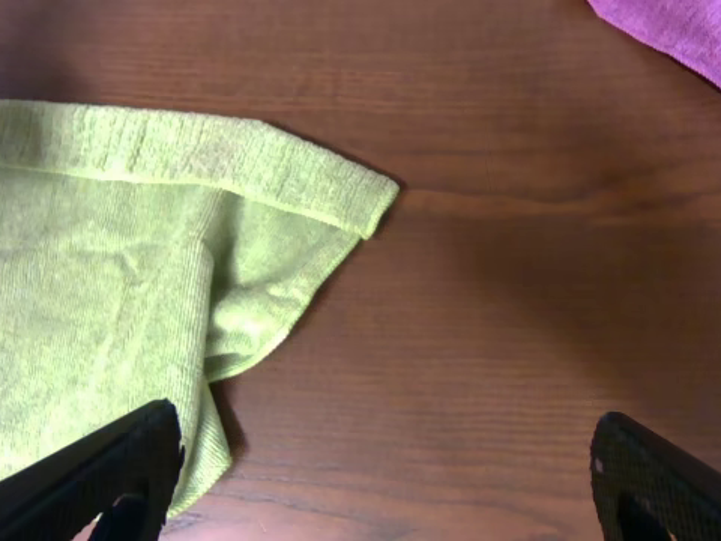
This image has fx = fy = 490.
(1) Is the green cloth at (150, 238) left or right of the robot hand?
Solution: Left
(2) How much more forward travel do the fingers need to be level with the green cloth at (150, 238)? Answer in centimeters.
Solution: About 21.3 cm
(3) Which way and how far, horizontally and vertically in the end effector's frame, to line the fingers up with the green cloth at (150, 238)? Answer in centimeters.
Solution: 14.8 cm to the left and 3.8 cm down
